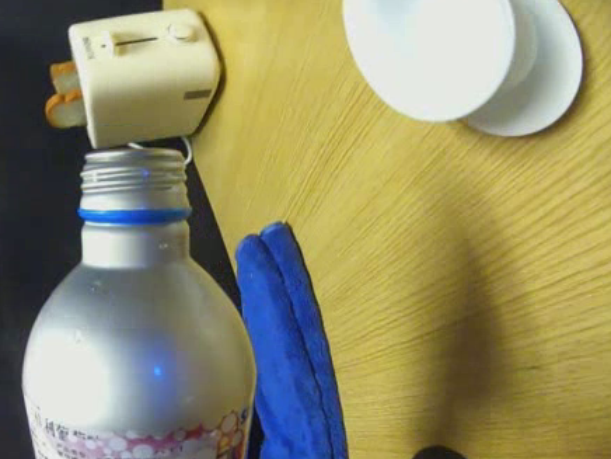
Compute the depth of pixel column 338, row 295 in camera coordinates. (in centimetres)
35 cm
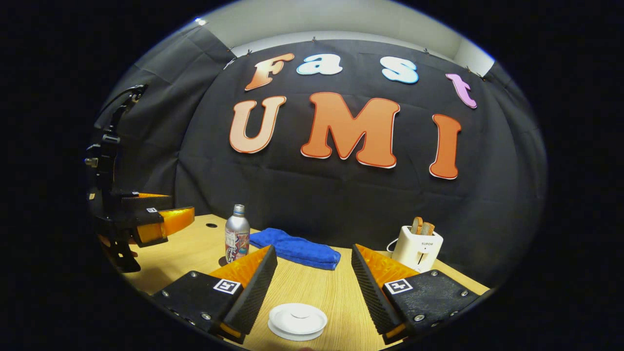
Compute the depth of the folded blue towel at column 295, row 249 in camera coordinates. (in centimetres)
49 cm
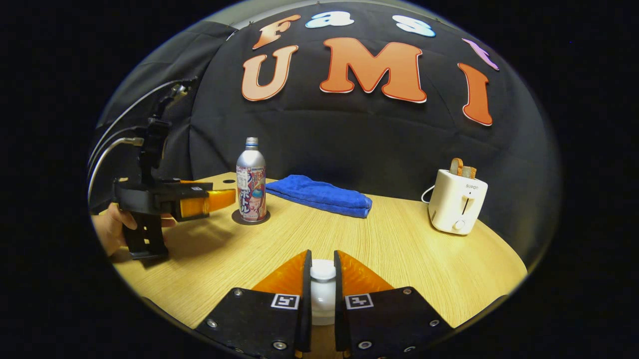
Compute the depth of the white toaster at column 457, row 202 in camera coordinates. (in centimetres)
27 cm
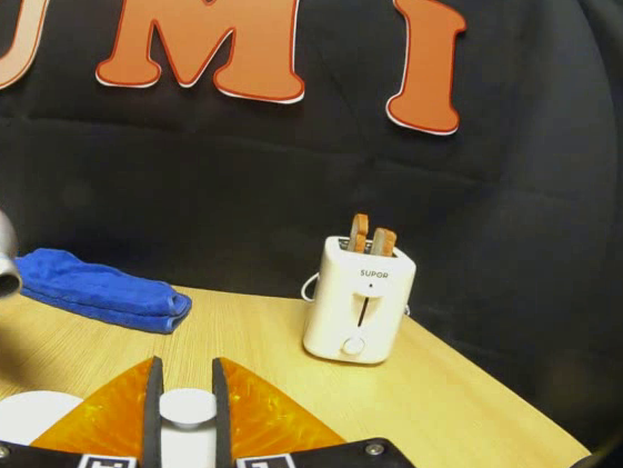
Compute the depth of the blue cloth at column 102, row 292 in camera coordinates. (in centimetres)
47 cm
